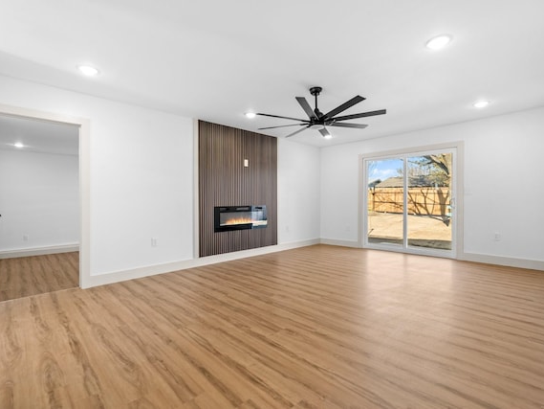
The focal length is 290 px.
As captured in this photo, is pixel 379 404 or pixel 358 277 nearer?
pixel 379 404

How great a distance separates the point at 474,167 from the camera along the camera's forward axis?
534 centimetres

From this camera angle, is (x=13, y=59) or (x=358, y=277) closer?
(x=13, y=59)

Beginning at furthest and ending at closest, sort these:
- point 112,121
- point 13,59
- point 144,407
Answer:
1. point 112,121
2. point 13,59
3. point 144,407

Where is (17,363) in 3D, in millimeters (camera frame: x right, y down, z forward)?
(-1813, 1130, 2014)

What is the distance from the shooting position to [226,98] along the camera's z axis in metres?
4.07

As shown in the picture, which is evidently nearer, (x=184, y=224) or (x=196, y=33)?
(x=196, y=33)

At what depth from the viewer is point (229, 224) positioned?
5.65 metres

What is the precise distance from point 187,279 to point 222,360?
238 centimetres

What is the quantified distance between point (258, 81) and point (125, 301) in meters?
3.03

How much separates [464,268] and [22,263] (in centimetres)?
794

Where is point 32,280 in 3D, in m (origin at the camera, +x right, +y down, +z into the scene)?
(-3.60, 1.13, 4.24)

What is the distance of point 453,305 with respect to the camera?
10.3ft

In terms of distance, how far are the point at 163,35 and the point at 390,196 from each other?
18.5 feet

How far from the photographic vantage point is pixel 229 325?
2.64m

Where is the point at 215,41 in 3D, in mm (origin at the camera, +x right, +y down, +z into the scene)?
(-520, -1491, 2635)

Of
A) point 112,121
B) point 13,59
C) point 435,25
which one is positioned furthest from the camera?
point 112,121

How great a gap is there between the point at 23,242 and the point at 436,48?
8.14 m

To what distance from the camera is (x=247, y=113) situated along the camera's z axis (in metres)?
4.78

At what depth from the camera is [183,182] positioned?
16.1 feet

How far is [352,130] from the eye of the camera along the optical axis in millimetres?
5941

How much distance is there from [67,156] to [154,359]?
22.4 ft

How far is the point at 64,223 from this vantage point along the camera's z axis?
267 inches
